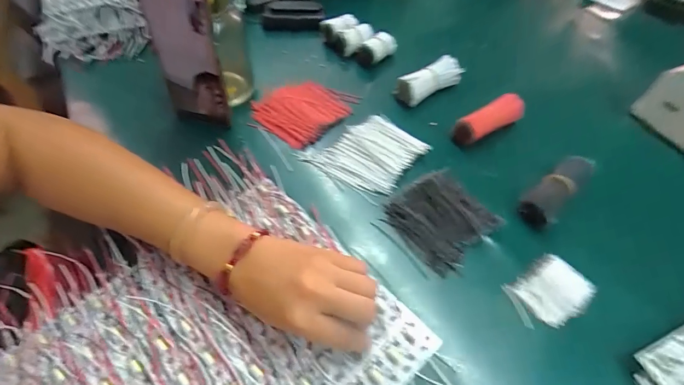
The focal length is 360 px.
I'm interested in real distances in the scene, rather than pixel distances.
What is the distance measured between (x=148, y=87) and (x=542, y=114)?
30.30 inches

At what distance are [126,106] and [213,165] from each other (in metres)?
0.378

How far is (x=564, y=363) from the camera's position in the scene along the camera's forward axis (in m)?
0.317

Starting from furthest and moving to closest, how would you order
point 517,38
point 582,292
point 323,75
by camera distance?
1. point 517,38
2. point 323,75
3. point 582,292

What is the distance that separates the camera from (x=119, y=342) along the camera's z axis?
0.295 metres

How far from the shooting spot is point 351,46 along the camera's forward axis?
0.528m

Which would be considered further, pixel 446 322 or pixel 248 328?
pixel 446 322

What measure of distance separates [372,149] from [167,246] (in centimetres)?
24.1

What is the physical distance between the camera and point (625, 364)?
0.984ft

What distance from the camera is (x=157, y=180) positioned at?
315 millimetres

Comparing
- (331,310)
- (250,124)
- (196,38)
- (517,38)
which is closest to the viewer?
(331,310)

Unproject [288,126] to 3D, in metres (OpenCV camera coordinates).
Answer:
(-0.068, -0.083, 0.447)

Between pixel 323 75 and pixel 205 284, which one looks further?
pixel 323 75

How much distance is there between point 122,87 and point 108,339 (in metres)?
0.496

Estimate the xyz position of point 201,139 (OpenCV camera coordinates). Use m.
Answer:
(-0.277, -0.105, 0.699)

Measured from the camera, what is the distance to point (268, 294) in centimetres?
26.2

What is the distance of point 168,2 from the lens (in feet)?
1.134

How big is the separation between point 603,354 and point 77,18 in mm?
748

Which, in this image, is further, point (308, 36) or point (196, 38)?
point (308, 36)

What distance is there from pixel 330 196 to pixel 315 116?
0.114m

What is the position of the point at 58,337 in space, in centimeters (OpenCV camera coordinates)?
(-23.6, 12.1, 29.6)

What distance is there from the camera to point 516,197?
39.8cm

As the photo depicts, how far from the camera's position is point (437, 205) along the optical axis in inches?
14.98
